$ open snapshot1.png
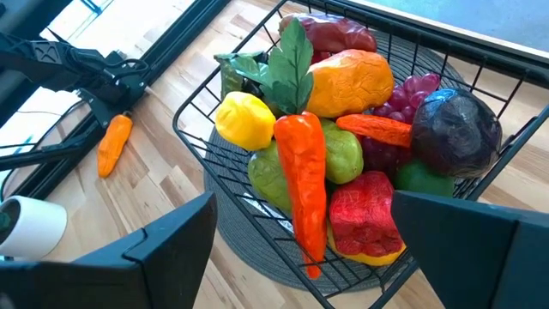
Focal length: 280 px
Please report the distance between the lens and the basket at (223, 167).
About 0.420 m
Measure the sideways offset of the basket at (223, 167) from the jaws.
Left: 0.096 m
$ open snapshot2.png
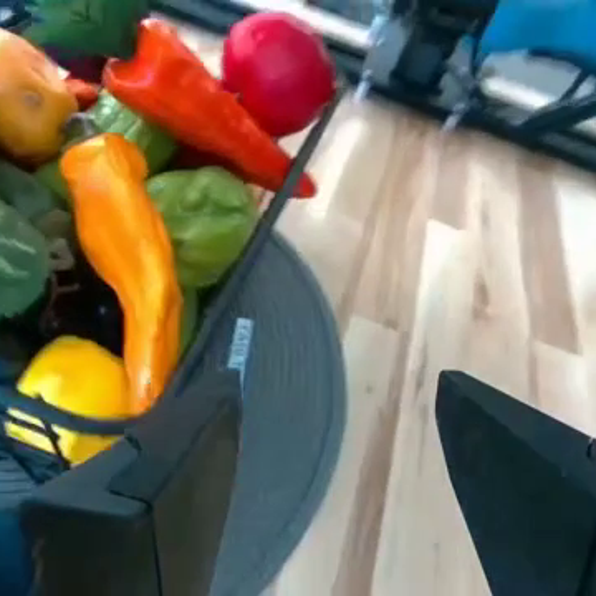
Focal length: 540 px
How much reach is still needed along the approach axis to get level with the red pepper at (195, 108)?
About 0.165 m
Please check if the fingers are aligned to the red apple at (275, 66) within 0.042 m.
No
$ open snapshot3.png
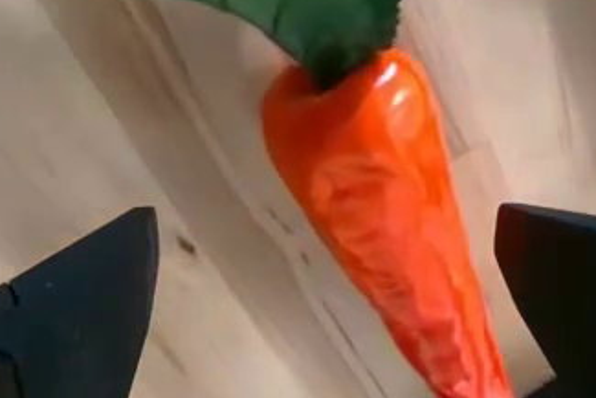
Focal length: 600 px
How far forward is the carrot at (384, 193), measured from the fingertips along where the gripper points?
About 0.022 m
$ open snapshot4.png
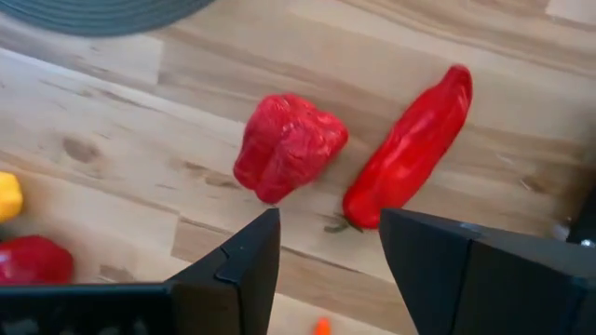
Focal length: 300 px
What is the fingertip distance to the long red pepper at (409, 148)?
About 0.114 m
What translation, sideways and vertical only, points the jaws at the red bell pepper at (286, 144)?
Left: 0.020 m and up: 0.006 m
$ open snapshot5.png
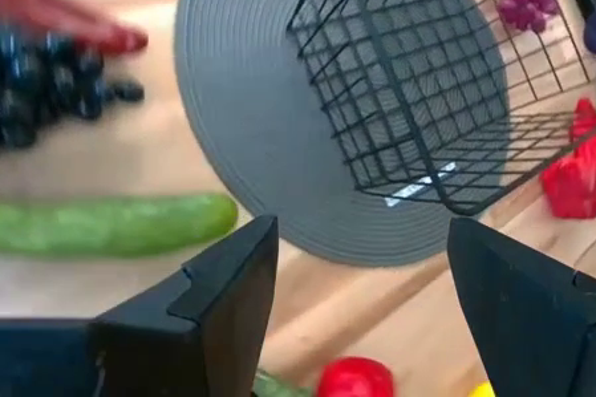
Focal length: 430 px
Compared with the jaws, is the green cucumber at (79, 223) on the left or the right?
Left
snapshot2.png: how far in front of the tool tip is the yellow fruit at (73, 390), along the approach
About 0.073 m
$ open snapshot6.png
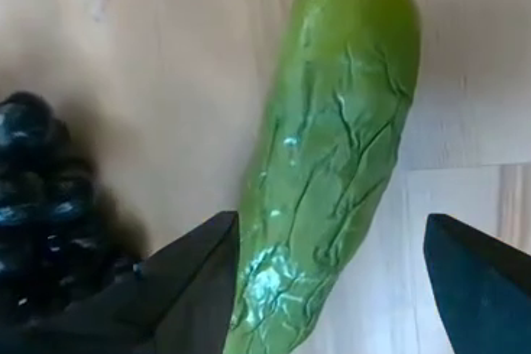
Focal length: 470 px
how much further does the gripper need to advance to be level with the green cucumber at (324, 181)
About 0.012 m
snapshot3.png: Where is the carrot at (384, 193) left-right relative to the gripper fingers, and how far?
Right: 0.013 m
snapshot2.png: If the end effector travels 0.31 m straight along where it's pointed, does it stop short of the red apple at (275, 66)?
No
